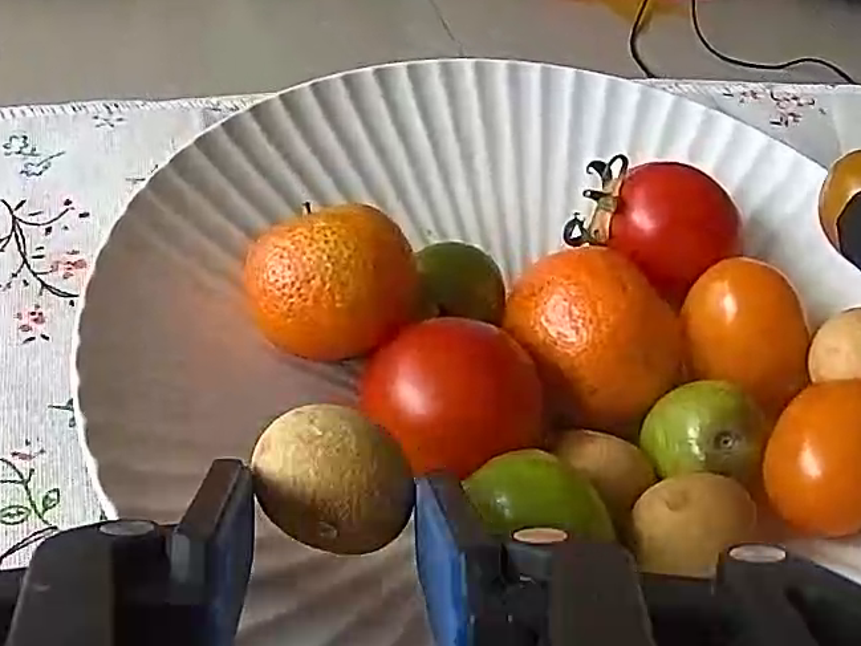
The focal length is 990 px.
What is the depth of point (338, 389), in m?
0.218
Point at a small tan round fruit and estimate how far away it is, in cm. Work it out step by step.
Pixel: (334, 480)
Opposite edges: (291, 538), (373, 423)
Size in pixels = sqrt((373 - 291)^2 + (538 - 423)^2) = 141 px
Actual size ≈ 2.2 cm
Depth = focal length * actual size / size in pixels = 990 * 2.2 / 141 = 15.4 cm
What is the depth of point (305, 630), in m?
0.154
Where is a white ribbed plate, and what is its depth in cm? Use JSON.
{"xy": [475, 151], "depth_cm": 26.9}
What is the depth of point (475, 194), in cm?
26.3
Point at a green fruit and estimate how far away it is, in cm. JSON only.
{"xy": [703, 427], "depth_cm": 18.6}
